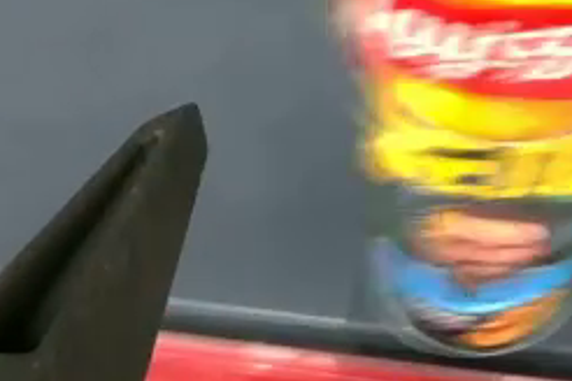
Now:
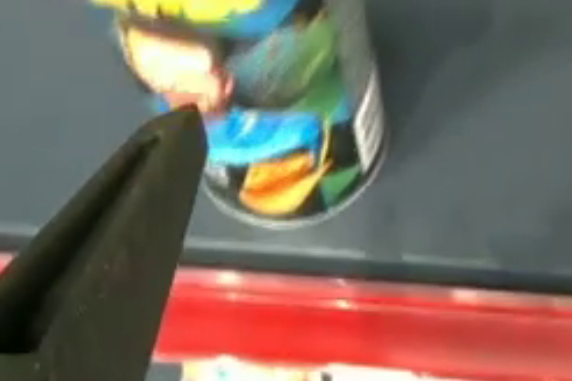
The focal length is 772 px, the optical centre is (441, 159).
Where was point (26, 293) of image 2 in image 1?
on the gripper
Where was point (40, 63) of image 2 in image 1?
[221, 123]
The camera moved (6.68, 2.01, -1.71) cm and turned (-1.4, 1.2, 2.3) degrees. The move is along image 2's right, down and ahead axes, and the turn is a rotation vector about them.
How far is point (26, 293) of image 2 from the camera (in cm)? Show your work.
In image 1: it moves with the camera, so can't triangulate
Depth ≈ 8.4 cm
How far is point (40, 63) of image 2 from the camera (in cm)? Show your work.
In image 1: (221, 123)
Lens distortion: small
With the camera's turn undone = (221, 123) rotated by (1.4, -1.2, -2.3) degrees = (201, 113)
Shift in x = 201 − 40 = 161 px
Pixels from centre = 201 − 441 = -240 px
Depth = (focal length × move right − pixels from centre × move ahead) / shift = (772 × 6.68 − (-240) × (-1.71)) / 161 = (5156.96 − 410.4) / 161 = 4746.56 / 161 = 29.5 cm
